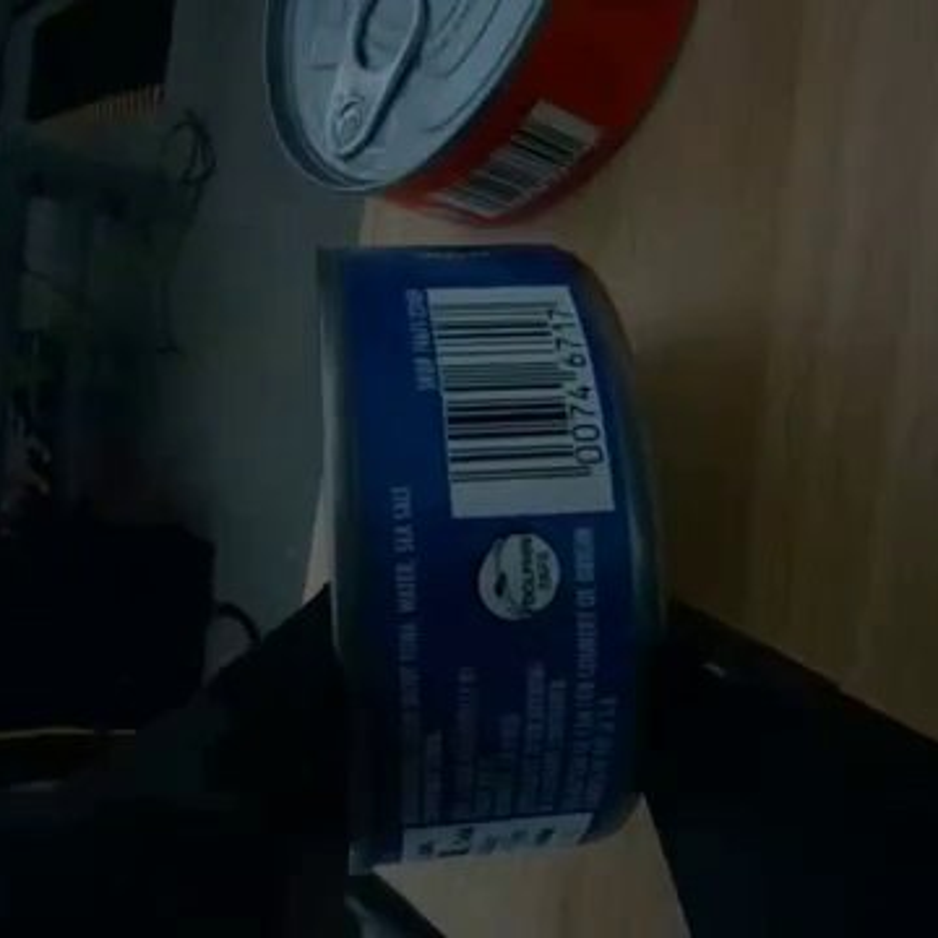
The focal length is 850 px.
What's the depth to the red can at (459, 105)? A rough figure will do.
Approximately 13 cm.
To line the tool tip up with the red can at (459, 105), do you move up or down in the image?
Move the hand up.
Check whether the blue-labelled tin at (498, 626) sits less than 4.5 cm away from the jaw tips.
Yes.
